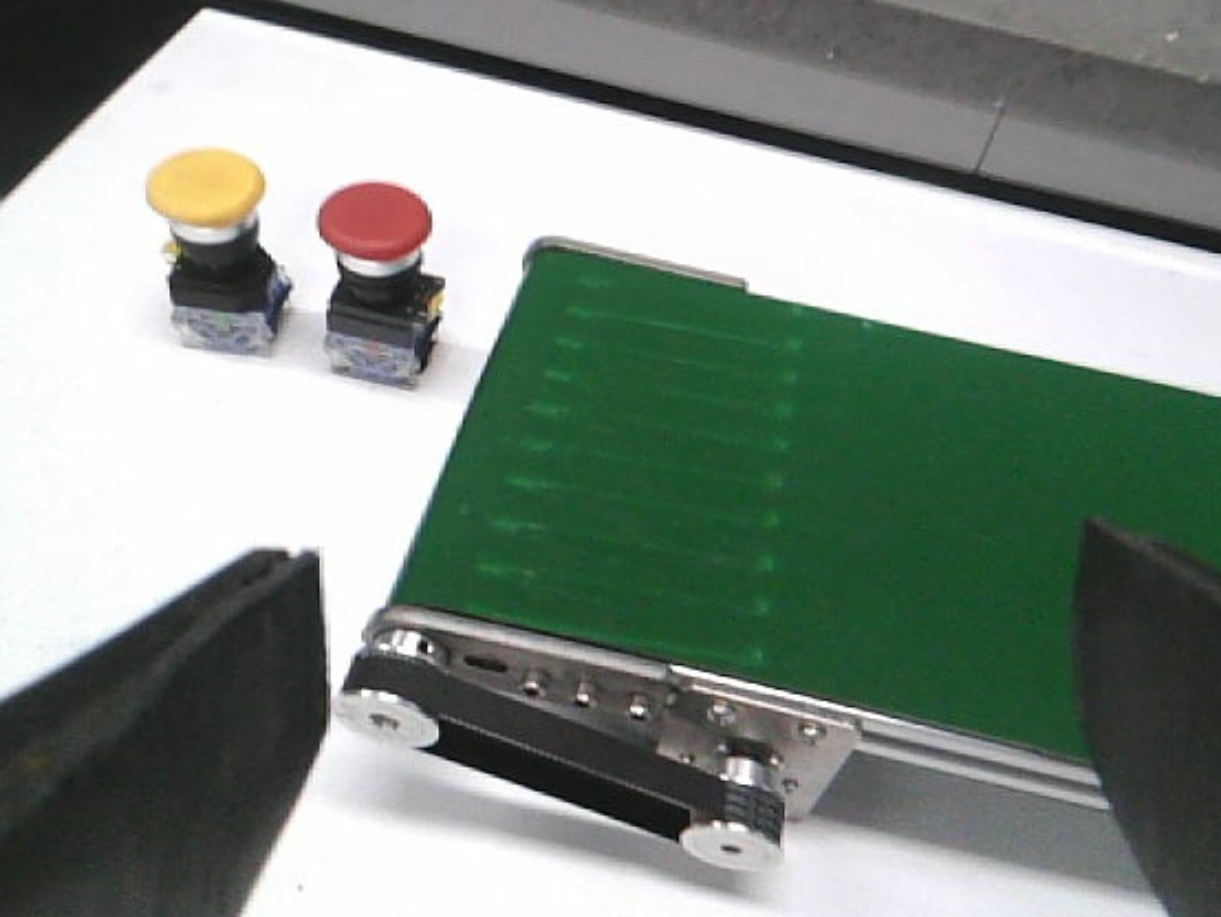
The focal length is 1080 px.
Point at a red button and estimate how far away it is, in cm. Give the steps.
Position in the image: (377, 223)
Edge pixels: (318, 222), (430, 222)
Apparent span = 430 − 318 = 112 px
Physical span ≈ 3.7 cm
Distance from the camera = focal length × physical span ÷ apparent span = 1080 × 3.7 ÷ 112 = 35.7 cm
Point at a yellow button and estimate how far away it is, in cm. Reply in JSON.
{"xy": [203, 192], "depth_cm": 37.6}
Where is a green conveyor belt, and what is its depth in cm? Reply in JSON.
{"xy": [873, 481], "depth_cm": 33.8}
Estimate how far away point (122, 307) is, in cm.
43.1
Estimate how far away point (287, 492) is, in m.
0.384
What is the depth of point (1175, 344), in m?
0.506
